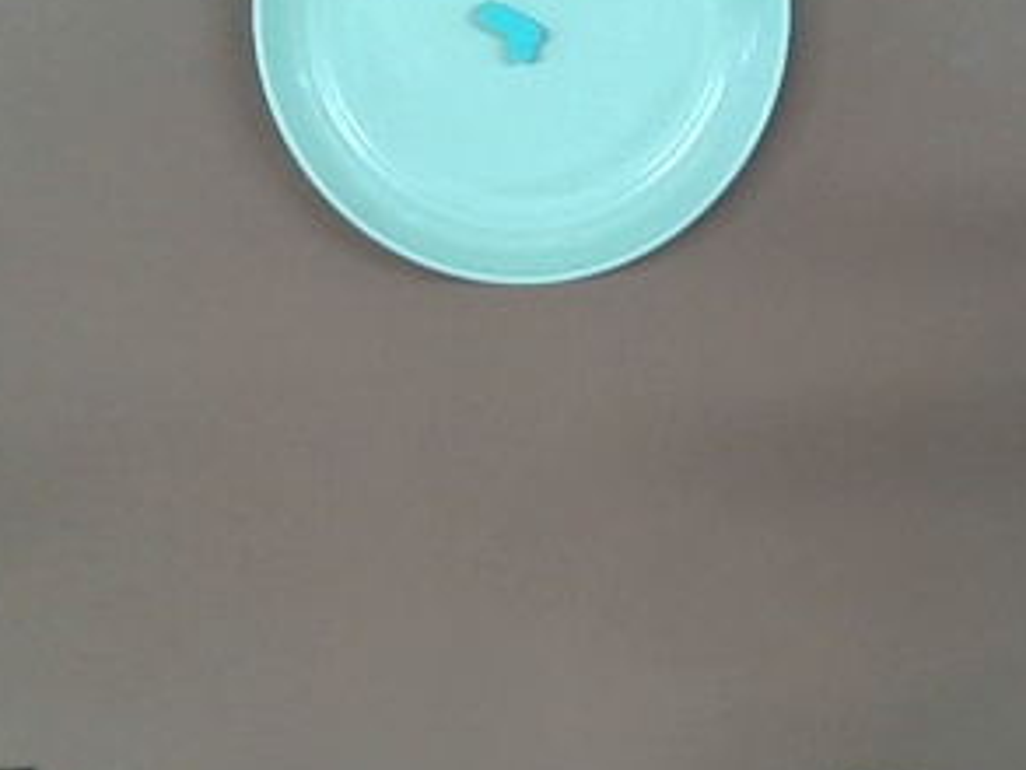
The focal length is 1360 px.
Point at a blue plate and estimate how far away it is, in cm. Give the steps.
Pixel: (491, 162)
Edge pixels: (253, 10), (789, 10)
Span in pixels = 789 − 253 = 536 px
Physical span ≈ 19.8 cm
Distance from the camera = focal length × physical span / span in pixels = 1360 × 19.8 / 536 = 50.2 cm
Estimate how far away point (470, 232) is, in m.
0.535
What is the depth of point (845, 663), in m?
0.603
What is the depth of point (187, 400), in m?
0.566
